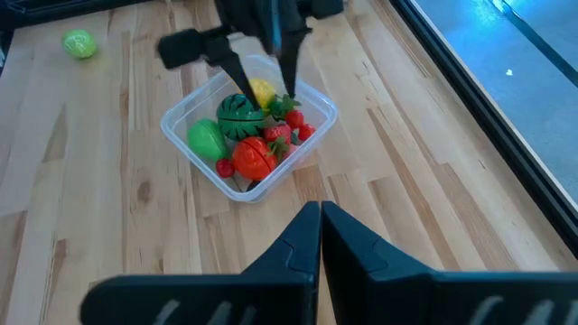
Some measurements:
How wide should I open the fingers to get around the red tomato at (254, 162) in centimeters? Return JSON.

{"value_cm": 4.5}

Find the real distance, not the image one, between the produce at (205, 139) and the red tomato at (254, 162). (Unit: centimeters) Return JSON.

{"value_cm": 7.6}

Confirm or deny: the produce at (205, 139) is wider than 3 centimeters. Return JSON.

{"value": true}

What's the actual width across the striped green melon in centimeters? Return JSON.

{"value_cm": 5.9}

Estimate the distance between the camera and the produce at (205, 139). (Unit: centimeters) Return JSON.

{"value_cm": 37.7}

